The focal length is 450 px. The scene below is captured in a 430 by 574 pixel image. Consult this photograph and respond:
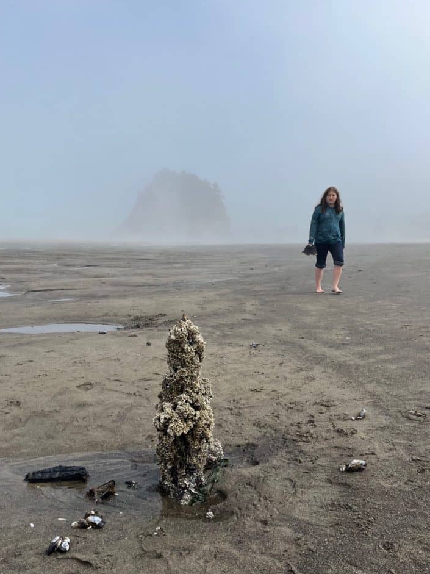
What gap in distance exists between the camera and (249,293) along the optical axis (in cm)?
1113

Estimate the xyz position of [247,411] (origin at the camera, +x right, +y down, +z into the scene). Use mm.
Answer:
(318, 1199, 4285)

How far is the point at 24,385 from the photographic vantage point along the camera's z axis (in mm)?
5109

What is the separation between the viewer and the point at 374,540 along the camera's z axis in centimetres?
238

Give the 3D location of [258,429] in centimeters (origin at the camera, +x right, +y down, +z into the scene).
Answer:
(39, 126, 393)

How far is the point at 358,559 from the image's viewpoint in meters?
2.26

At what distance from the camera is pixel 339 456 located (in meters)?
3.31

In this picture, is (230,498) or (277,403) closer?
(230,498)

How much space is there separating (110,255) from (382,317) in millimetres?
22945

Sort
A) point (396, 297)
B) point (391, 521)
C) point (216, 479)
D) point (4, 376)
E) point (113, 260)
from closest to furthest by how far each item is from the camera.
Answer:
point (391, 521)
point (216, 479)
point (4, 376)
point (396, 297)
point (113, 260)

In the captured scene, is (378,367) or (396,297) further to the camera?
(396,297)

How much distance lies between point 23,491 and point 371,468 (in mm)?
2433

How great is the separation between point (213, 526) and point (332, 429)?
1.52 meters

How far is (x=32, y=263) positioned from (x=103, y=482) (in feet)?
67.9

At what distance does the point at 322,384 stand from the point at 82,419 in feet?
8.21

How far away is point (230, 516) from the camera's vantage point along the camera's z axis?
273cm

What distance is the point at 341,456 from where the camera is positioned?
3304 mm

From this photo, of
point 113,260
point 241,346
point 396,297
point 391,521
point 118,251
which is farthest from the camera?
point 118,251

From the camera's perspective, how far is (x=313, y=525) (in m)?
2.56

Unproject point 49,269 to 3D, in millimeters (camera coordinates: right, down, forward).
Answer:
(-7087, -750, 19304)

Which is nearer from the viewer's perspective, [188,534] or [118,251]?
[188,534]

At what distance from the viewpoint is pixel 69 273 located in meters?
17.5

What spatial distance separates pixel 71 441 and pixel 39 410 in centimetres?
76
